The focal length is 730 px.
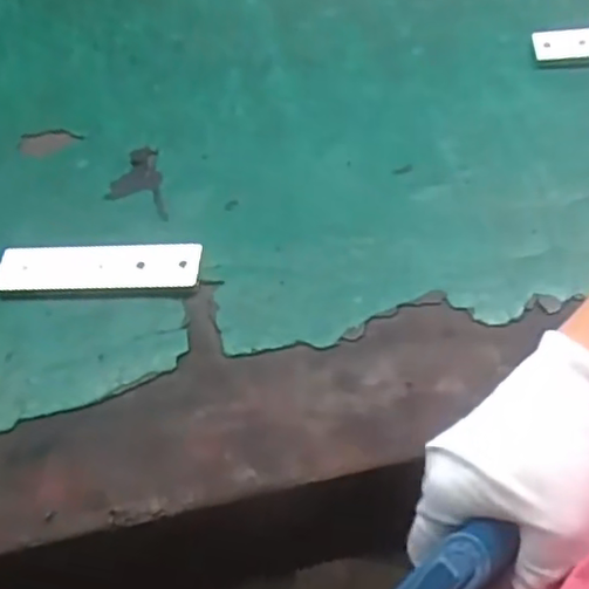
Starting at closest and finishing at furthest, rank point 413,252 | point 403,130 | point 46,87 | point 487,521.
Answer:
point 487,521 → point 413,252 → point 403,130 → point 46,87

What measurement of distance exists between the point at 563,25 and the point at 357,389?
0.41m

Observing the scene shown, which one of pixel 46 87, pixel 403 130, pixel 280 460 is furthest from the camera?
pixel 46 87

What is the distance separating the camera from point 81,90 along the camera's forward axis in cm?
67.7

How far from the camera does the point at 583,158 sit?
0.58 metres

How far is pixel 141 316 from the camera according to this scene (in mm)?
547

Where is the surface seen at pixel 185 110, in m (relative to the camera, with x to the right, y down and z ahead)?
(-0.099, -0.168, 0.660)

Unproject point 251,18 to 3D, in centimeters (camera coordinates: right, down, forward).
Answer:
(-4.4, -27.9, 71.4)

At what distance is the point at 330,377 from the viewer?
1.650 ft

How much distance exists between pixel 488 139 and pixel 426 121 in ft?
0.19

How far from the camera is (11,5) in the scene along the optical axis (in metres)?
0.77

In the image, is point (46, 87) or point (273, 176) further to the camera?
point (46, 87)

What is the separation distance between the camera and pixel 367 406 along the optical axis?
49.1 centimetres

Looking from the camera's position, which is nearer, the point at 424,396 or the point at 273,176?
the point at 424,396

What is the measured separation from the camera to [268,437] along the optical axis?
0.49 m

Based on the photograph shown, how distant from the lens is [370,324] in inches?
20.55

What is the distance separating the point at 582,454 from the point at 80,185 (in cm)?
47.8

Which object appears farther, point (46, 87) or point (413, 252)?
point (46, 87)

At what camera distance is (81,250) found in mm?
573

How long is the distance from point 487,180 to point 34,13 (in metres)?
0.51

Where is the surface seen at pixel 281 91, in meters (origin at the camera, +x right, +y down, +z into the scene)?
(-0.012, -0.187, 0.659)

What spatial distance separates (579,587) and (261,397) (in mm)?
266
